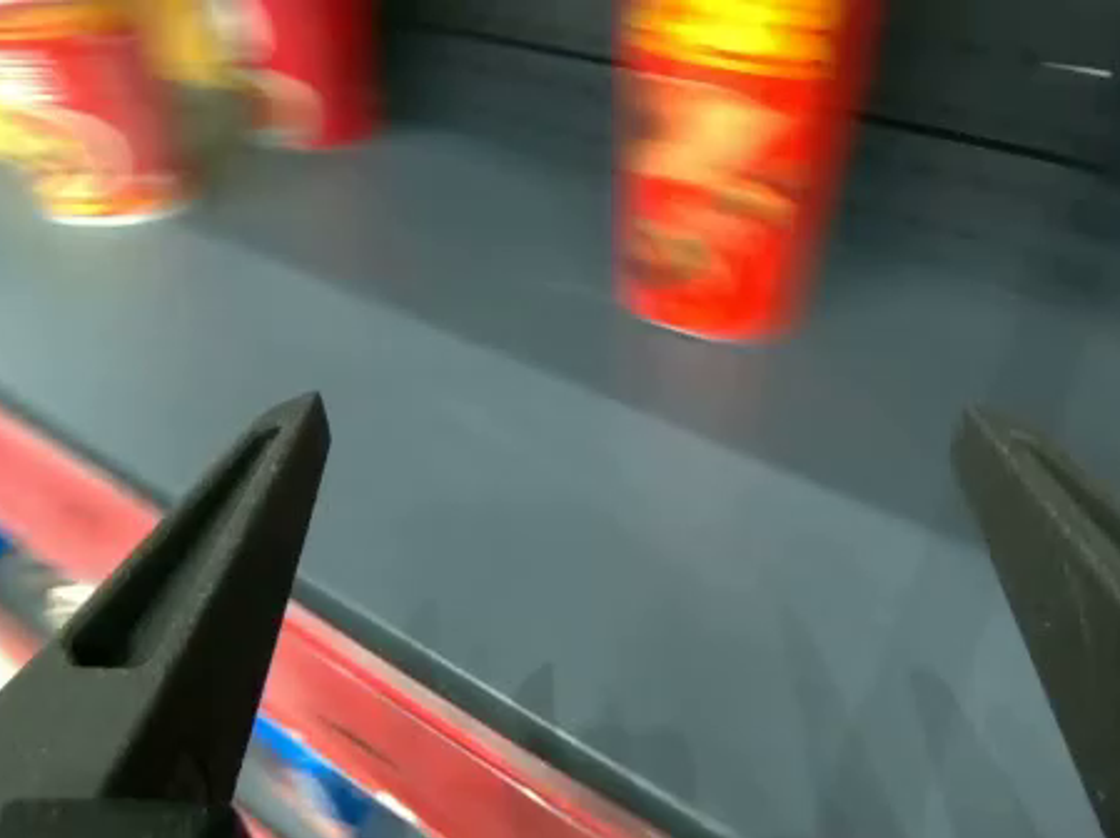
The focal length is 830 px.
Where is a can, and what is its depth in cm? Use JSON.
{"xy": [51, 51], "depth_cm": 37.2}
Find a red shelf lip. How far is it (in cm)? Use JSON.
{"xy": [61, 507], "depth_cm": 33.1}
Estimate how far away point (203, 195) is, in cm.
45.4
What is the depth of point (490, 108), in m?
0.513
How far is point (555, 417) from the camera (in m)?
0.334
